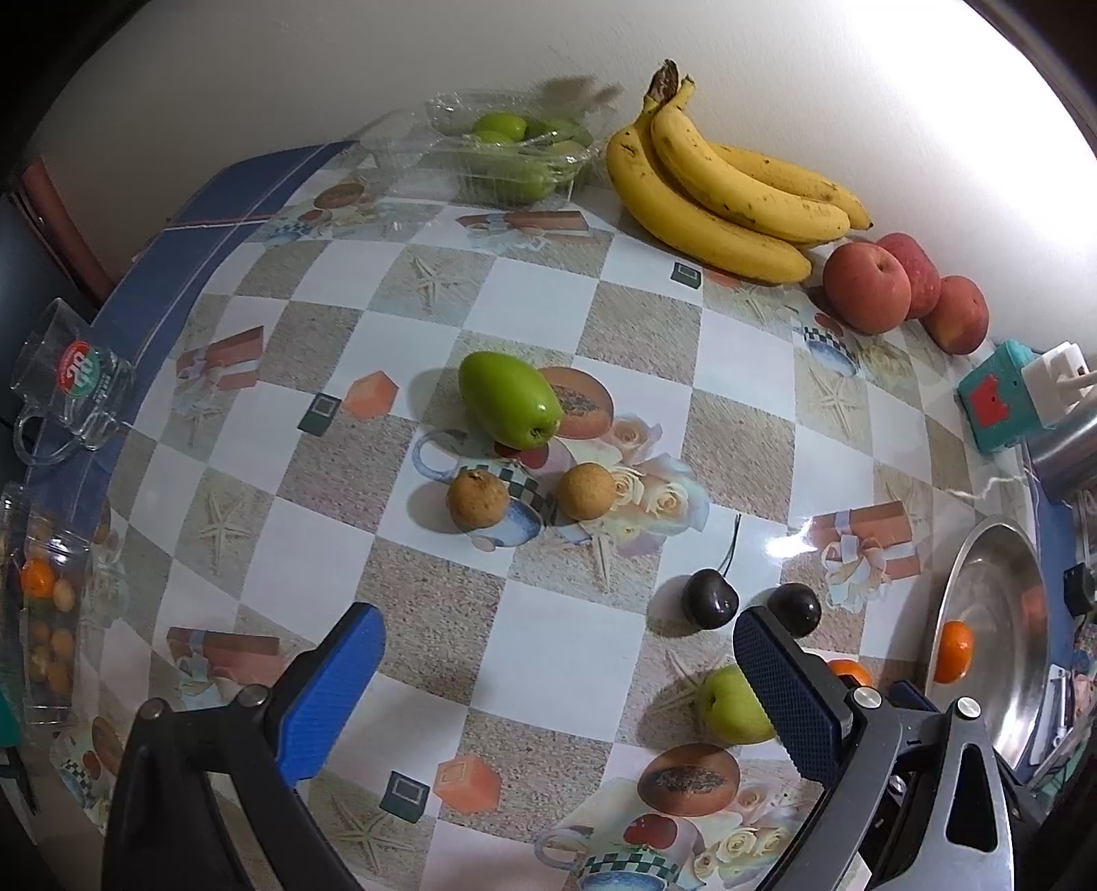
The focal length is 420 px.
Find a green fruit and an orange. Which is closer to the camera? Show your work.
Green fruit: at (508, 397), depth ≈ 17.8 cm
Orange: at (851, 669), depth ≈ 15.2 cm
Compare the depths: 15.2 < 17.8
Closer: orange
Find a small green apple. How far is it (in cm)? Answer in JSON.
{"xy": [729, 706], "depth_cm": 14.1}
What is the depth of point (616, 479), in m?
0.202
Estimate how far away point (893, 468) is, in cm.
21.2
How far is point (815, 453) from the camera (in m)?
0.210
